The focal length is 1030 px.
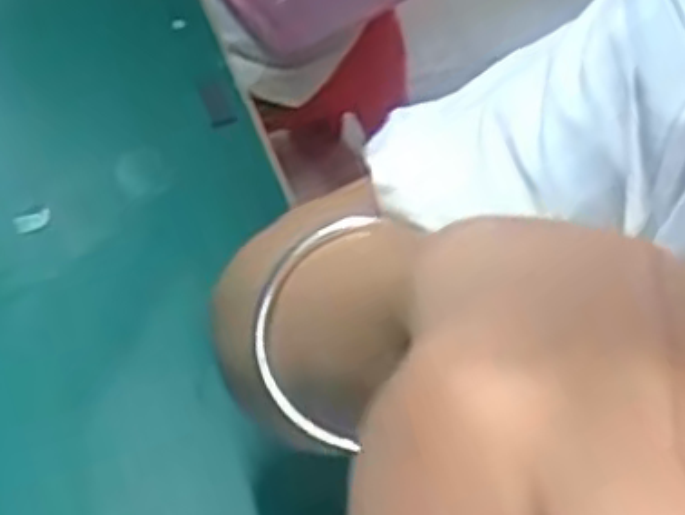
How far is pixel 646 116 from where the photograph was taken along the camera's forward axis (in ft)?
0.889

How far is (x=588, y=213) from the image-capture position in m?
0.293

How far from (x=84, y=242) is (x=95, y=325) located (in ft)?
0.163

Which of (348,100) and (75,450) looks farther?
(348,100)

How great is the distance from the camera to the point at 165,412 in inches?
18.07

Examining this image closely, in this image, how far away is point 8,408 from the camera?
0.468 m

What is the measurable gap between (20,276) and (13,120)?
0.174 meters

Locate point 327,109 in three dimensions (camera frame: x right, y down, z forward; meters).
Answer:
(-0.015, -0.144, 1.017)

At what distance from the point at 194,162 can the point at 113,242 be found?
2.69 inches

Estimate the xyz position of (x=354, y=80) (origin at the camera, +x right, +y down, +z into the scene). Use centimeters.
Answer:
(1.1, -16.9, 99.5)

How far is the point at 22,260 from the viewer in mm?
511

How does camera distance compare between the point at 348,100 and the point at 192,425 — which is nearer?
the point at 192,425

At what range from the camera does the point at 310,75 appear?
3.082ft

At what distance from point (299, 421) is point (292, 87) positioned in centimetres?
70.9

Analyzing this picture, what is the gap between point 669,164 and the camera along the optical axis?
0.269 m

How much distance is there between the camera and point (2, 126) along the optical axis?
633 millimetres

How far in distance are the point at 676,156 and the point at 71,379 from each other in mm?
306

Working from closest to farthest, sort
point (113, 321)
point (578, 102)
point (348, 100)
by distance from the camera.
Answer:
point (578, 102) → point (113, 321) → point (348, 100)

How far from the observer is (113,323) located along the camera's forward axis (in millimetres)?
491

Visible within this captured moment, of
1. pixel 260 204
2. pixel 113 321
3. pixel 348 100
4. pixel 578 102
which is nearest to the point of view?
pixel 578 102

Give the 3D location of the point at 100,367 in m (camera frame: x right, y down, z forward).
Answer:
(-0.111, 0.050, 0.477)

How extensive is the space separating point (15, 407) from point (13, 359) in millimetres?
24

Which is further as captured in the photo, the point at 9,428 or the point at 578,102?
the point at 9,428
